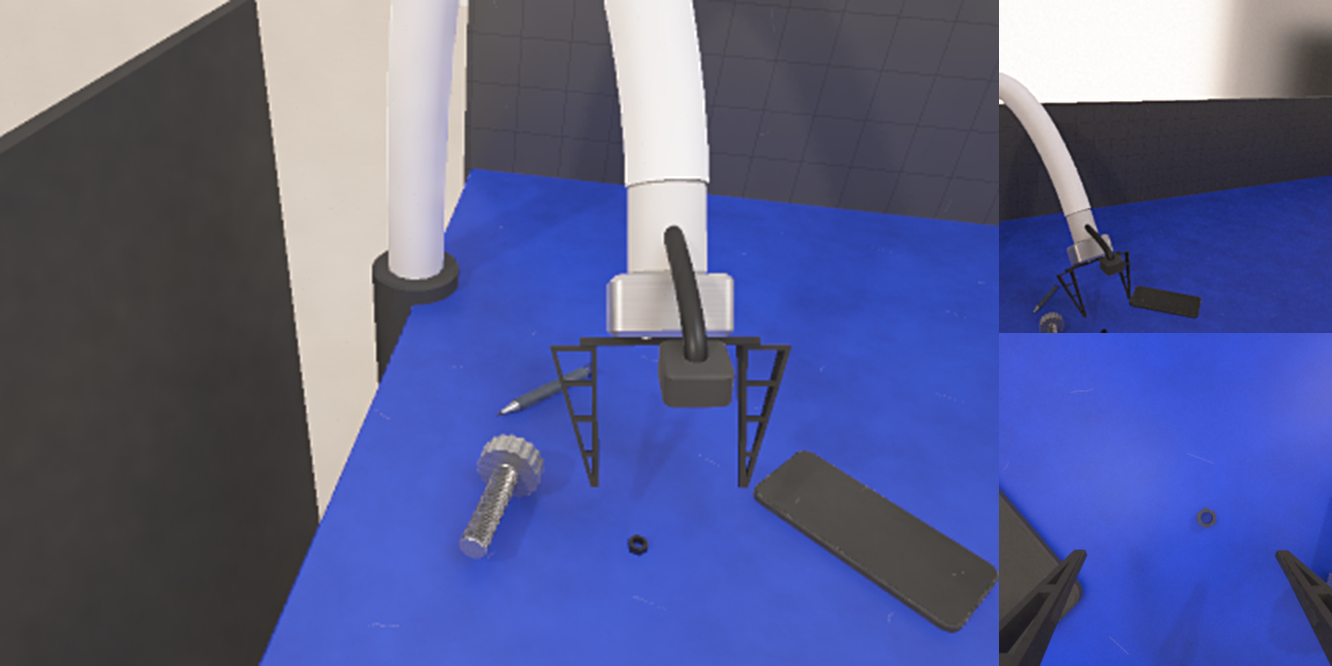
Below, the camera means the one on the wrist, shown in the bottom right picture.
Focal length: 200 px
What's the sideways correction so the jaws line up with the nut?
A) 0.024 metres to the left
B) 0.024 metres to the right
B
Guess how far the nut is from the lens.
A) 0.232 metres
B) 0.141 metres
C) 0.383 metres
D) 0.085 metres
B
